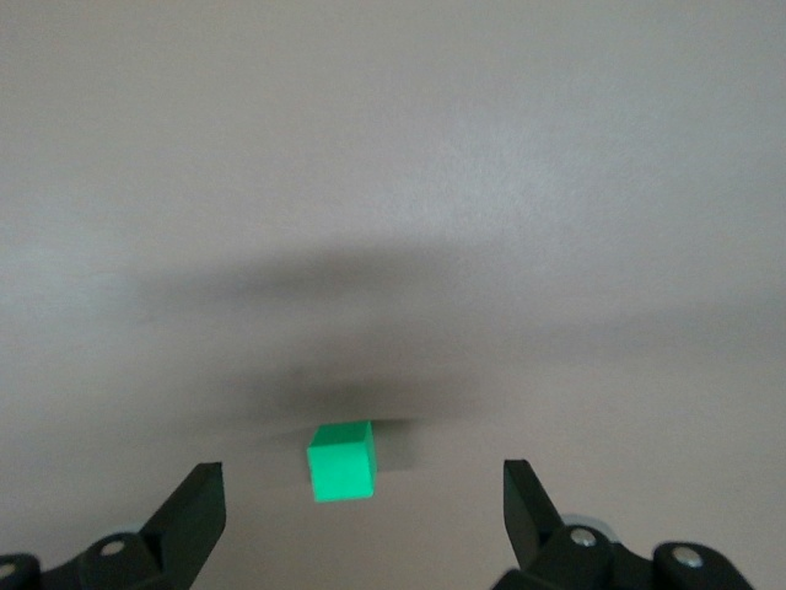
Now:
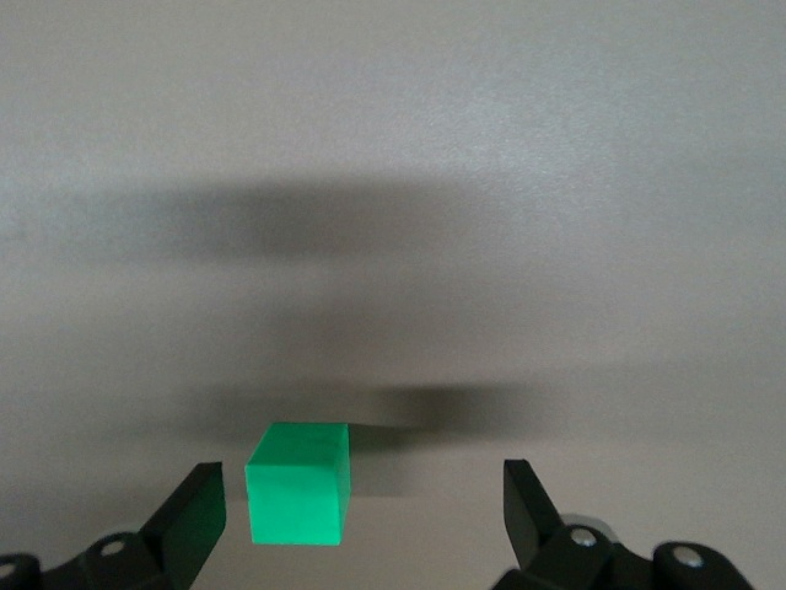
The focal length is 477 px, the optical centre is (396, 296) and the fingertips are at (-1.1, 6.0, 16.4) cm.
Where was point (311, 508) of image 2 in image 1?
[351, 474]
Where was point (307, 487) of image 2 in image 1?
[348, 461]
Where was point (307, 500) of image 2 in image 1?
[348, 470]
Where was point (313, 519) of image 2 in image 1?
[353, 481]
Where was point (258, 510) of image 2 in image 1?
[317, 477]
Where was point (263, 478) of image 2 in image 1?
[319, 456]
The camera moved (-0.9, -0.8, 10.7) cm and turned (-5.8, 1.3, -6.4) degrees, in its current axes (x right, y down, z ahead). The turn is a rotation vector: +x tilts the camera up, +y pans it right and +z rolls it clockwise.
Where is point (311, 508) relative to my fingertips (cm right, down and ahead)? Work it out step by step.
Match in image 1: (351, 474)
Lens distortion: small
Without the rotation = (351, 474) rotated by (5.8, -1.3, 6.4) degrees = (325, 415)
Parallax in y = 415 - 508 = -93 px
Pixels from centre = 415 - 296 = 119 px
Depth = (focal length * move down - pixels from centre * move ahead) / parallax = (477 * (-0.8) - 119 * 10.7) / (-93) = (-381.6 - 1273.3) / (-93) = -1654.9 / (-93) = 17.8 cm
Right of the camera = (x - centre x) * depth / focal length = (311 - 396) * 17.8 / 477 = -3.2 cm
Down from the camera = (y - centre y) * depth / focal length = (508 - 296) * 17.8 / 477 = 7.9 cm
Offset = (right, down, depth) - fingertips = (-3.2, 7.9, 17.8) - (-1.1, 6.0, 16.4) = (-2.1, 1.9, 1.4) cm
If I closed now, would that point be between the fingertips? no
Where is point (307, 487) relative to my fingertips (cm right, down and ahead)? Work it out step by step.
Match in image 1: (348, 461)
Lens distortion: small
Without the rotation = (348, 461) rotated by (5.8, -1.3, 6.4) degrees = (324, 402)
Parallax in y = 402 - 487 = -85 px
Pixels from centre = 402 - 296 = 106 px
Depth = (focal length * move down - pixels from centre * move ahead) / parallax = (477 * (-0.8) - 106 * 10.7) / (-85) = (-381.6 - 1134.2) / (-85) = -1515.8 / (-85) = 17.8 cm
Right of the camera = (x - centre x) * depth / focal length = (307 - 396) * 17.8 / 477 = -3.3 cm
Down from the camera = (y - centre y) * depth / focal length = (487 - 296) * 17.8 / 477 = 7.1 cm
Offset = (right, down, depth) - fingertips = (-3.3, 7.1, 17.8) - (-1.1, 6.0, 16.4) = (-2.2, 1.1, 1.4) cm
If I closed now, would that point be between the fingertips? maybe
